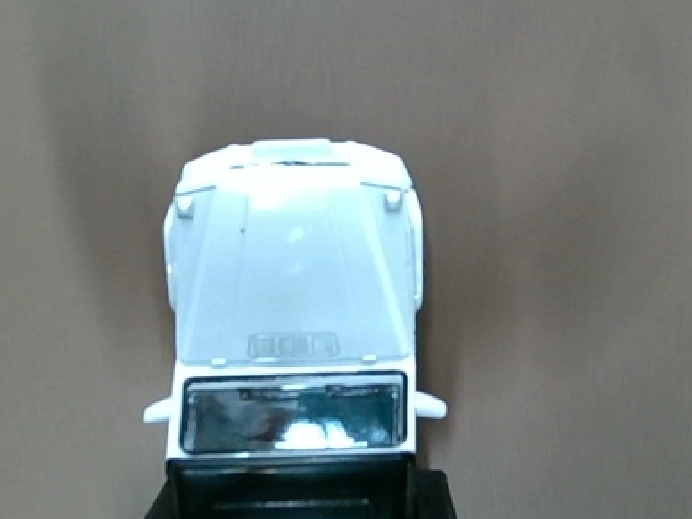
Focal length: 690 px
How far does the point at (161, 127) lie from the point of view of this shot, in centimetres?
15.2 centimetres
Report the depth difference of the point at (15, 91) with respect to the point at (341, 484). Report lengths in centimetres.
3.0 centimetres
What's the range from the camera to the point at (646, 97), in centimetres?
15.1 centimetres
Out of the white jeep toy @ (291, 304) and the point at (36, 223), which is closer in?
the white jeep toy @ (291, 304)
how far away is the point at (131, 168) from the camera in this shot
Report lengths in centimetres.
15.4 centimetres
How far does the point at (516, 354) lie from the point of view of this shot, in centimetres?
16.5 centimetres
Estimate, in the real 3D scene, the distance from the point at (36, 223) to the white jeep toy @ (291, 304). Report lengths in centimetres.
6.9 centimetres
